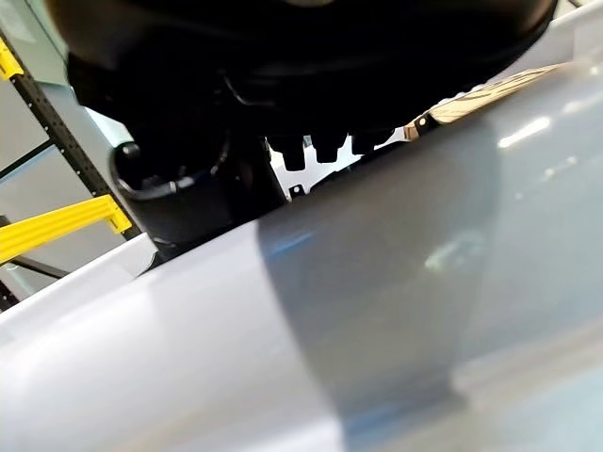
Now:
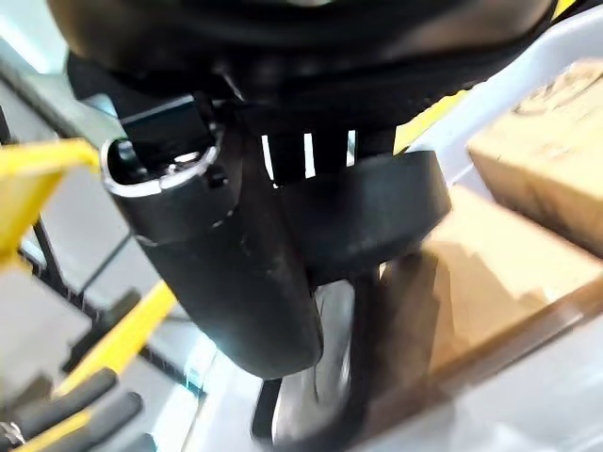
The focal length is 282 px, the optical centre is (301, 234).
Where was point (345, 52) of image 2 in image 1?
on the gripper
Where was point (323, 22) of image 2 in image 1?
on the gripper
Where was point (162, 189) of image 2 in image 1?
moved
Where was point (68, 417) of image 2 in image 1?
out of view
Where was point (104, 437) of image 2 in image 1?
out of view
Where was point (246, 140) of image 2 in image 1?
on the gripper
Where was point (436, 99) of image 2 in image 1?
on the gripper
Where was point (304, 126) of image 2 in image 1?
on the gripper
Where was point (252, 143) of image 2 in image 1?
on the gripper
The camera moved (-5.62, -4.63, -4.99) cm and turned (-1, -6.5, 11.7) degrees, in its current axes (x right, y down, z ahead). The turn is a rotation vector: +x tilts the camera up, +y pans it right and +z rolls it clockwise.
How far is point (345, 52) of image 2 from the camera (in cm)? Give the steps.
Same point in image 1: it moves with the camera, so can't triangulate
Depth: about 4.5 cm
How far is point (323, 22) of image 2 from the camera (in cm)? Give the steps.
Same point in image 1: it moves with the camera, so can't triangulate
Depth: about 4.1 cm
